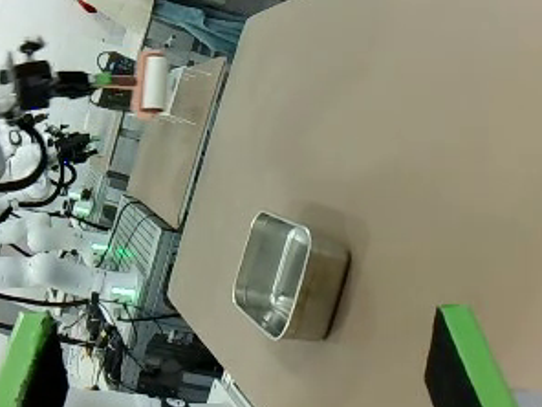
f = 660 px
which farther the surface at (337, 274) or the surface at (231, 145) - The surface at (231, 145)
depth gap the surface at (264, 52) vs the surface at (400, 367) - 22.7 inches
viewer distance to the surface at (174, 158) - 89.8 inches
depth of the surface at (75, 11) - 188.2 inches
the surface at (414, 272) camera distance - 23.6 inches
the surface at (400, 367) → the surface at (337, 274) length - 5.8 inches
